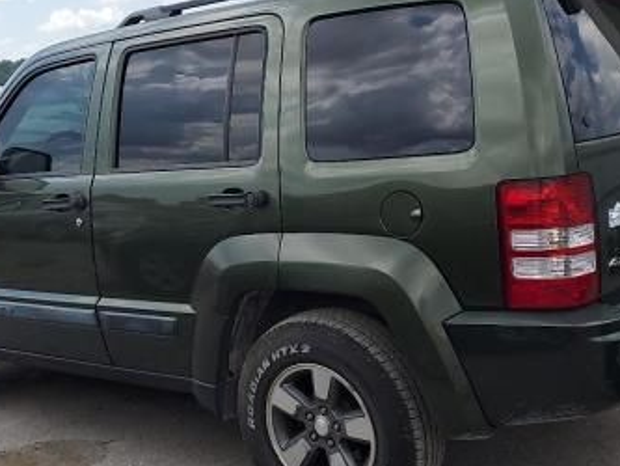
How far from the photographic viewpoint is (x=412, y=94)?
3.21m

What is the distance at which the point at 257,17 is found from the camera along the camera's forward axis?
12.0 feet

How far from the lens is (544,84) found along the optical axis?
2987 millimetres

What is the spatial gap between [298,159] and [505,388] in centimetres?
107

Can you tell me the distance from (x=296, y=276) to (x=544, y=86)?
106 centimetres

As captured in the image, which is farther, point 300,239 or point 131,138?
point 131,138

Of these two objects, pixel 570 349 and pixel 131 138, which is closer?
pixel 570 349

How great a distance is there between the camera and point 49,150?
435cm

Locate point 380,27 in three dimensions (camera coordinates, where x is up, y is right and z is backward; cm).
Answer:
(71, 24, -333)

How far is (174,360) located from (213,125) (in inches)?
37.9

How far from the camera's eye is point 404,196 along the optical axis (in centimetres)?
314

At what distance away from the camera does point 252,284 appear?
351 centimetres

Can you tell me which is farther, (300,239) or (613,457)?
(613,457)

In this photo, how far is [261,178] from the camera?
3.50 m

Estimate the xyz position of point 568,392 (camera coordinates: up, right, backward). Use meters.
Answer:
(-0.50, 0.81, -2.98)

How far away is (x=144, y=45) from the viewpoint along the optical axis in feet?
13.2

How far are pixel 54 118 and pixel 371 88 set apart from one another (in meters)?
1.73

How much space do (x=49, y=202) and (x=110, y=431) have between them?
1224 millimetres

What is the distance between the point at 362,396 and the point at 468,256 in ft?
2.08

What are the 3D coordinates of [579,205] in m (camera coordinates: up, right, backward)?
(0.08, 0.83, -2.97)

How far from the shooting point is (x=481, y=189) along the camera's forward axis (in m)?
3.00
